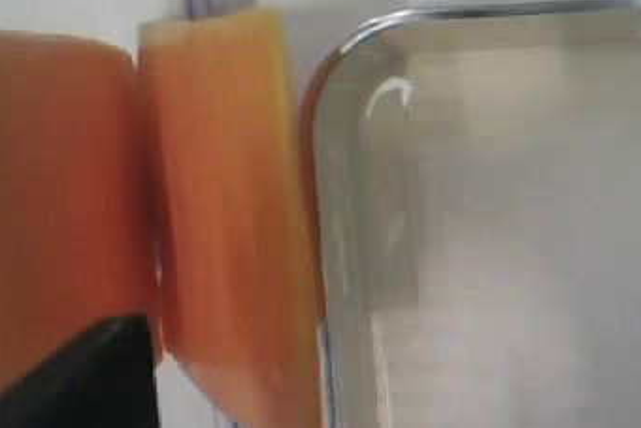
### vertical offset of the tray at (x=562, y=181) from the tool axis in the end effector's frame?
Down by 2.8 centimetres.

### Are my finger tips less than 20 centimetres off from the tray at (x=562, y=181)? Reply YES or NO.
YES.

